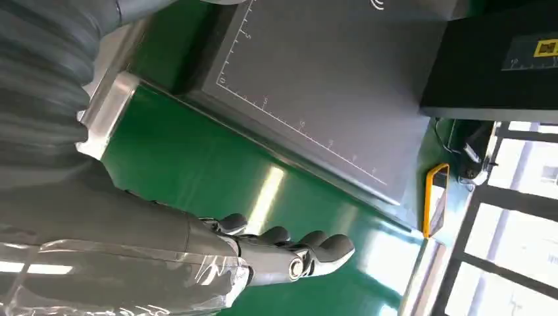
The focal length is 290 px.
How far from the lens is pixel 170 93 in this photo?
0.743 ft

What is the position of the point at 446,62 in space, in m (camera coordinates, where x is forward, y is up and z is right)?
(0.391, 0.135, 0.231)

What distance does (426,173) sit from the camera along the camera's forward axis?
521 mm

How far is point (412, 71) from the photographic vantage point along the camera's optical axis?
0.38m

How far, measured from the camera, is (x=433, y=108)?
1.280ft

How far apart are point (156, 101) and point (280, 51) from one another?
113 millimetres

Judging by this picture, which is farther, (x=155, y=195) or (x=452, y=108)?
(x=452, y=108)

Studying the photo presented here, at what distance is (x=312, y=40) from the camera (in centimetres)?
26.4

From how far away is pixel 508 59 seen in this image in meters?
0.34

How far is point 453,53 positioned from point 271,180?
1.004 feet

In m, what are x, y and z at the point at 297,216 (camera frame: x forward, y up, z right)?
(0.364, -0.072, 0.022)

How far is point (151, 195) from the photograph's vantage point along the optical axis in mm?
250

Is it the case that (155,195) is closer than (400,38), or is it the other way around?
(155,195)

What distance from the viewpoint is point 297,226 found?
0.37 meters

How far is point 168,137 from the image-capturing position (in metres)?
0.25

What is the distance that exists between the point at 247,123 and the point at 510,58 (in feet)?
1.08

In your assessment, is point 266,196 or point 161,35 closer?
point 161,35

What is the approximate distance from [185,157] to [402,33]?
297 mm

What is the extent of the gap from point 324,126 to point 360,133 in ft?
0.20

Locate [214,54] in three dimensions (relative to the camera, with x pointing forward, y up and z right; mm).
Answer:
(211, 78, -49)

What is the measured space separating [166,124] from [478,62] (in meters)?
0.38
